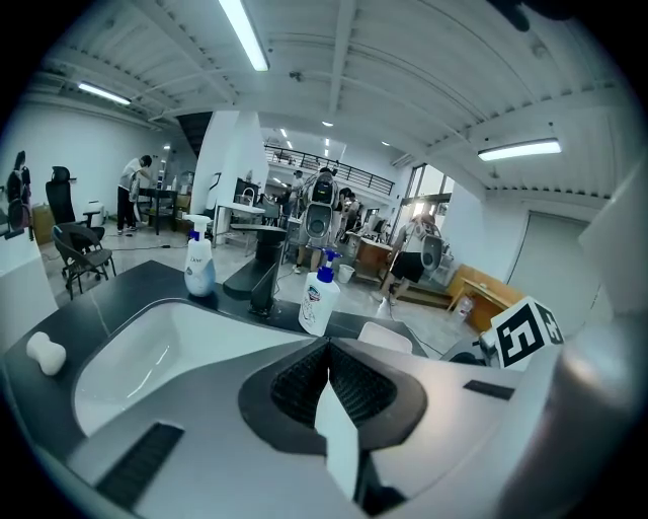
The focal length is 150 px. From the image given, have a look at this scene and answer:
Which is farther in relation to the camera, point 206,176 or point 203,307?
point 206,176

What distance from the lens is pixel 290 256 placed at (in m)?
2.821

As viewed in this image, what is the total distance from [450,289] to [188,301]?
4345 millimetres

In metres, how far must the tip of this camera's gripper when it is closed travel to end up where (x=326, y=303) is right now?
0.156

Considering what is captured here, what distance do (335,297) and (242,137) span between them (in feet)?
10.910

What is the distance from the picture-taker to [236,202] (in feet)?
8.677

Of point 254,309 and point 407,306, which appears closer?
point 254,309

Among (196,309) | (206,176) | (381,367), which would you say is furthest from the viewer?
(206,176)

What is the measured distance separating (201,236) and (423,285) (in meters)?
3.587

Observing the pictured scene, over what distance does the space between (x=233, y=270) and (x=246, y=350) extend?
1.951m

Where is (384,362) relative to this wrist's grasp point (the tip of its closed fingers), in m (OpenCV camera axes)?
(0.023, -0.001, -0.040)

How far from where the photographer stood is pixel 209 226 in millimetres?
2473

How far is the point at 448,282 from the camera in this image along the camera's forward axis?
3.178m

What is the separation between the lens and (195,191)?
95.40 inches

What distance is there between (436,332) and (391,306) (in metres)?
0.753

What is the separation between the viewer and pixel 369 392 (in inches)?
2.66

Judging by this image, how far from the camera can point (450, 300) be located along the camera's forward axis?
9.016 ft

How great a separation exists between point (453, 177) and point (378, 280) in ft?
8.726

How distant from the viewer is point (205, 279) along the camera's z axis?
270mm

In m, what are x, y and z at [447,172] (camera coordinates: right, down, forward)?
(2.398, -1.806, 2.324)

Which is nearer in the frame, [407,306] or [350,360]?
[350,360]

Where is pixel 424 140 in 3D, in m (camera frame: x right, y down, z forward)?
(1.747, -2.194, 2.014)

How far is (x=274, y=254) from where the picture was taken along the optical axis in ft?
0.895

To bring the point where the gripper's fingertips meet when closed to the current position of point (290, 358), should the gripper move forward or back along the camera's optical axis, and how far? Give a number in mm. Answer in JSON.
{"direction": "back", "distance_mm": 34}

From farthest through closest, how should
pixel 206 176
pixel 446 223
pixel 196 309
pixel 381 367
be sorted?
pixel 446 223 > pixel 206 176 > pixel 196 309 > pixel 381 367

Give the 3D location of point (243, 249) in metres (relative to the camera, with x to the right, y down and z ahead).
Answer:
(-1.553, -0.249, 2.649)

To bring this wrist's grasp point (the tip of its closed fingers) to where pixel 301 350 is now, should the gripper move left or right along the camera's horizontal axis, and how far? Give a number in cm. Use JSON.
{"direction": "left", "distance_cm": 2.4}
